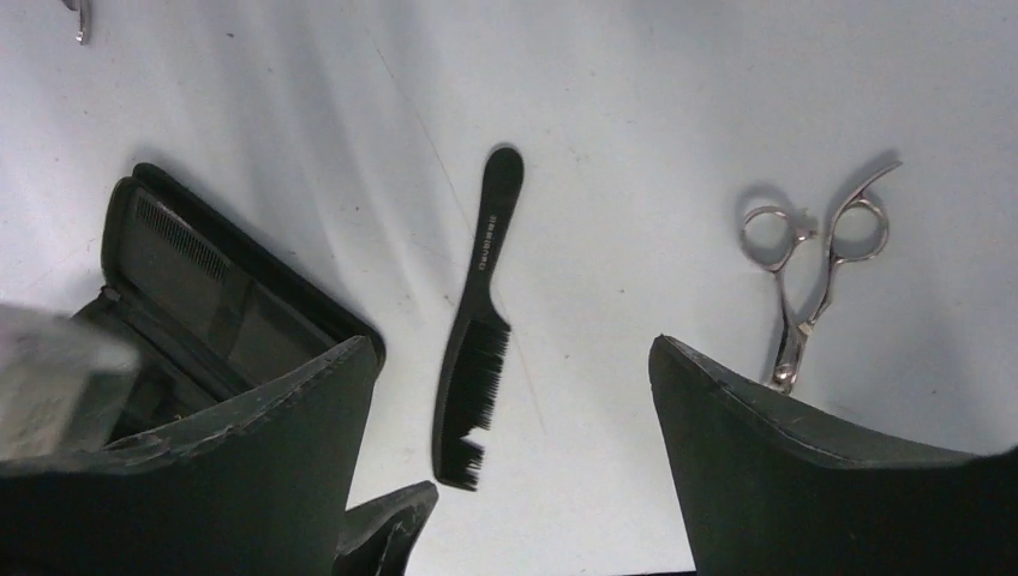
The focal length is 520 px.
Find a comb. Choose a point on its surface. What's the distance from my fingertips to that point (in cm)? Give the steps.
Where the fingertips would meet: pixel (511, 349), depth ≈ 14.9 cm
Comb: pixel (478, 336), depth ≈ 29.1 cm
Forward = object depth − fingertip depth = 29.1 − 14.9 = 14.2 cm
Right of the fingertips ≈ -1.9 cm
Down from the fingertips ≈ 0.9 cm
Straight-line distance = √(forward² + right² + down²) = √(14.2² + (-1.9)² + 0.9²) = 14.4 cm
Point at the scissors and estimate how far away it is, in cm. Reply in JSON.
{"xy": [796, 330], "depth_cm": 23.3}
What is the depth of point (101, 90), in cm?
34.4
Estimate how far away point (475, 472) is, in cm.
31.4
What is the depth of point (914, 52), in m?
0.198
